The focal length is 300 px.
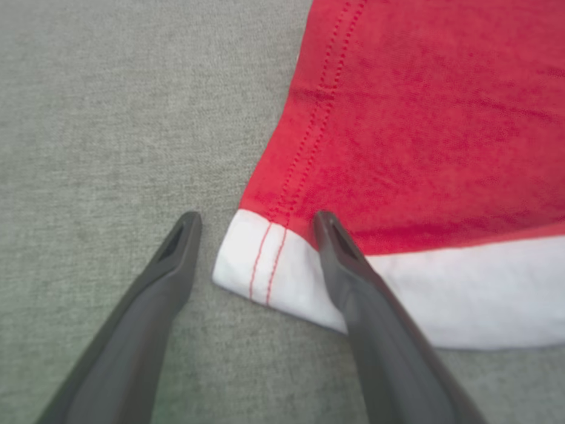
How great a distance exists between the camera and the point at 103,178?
0.104m

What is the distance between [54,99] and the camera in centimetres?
12.2

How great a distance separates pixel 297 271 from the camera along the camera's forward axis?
0.091 m

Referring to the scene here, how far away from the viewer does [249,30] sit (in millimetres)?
147

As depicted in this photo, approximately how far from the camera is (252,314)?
88 mm

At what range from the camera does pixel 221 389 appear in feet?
0.261

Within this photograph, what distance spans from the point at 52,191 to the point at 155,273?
6.1 centimetres

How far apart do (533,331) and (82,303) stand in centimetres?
13.1

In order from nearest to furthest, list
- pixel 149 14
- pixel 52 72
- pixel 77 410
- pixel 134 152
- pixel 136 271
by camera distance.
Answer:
pixel 77 410
pixel 136 271
pixel 134 152
pixel 52 72
pixel 149 14

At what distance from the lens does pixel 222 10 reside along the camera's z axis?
15.7cm

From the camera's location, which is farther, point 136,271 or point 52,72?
point 52,72

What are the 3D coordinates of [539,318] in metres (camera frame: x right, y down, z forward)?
(0.073, 0.031, 0.087)

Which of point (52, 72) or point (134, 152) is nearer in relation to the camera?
point (134, 152)

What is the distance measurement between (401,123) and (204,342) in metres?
0.102

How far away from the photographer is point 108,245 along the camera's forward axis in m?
0.093

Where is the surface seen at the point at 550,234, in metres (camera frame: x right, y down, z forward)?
(0.085, 0.007, 0.096)

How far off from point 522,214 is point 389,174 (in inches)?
1.79
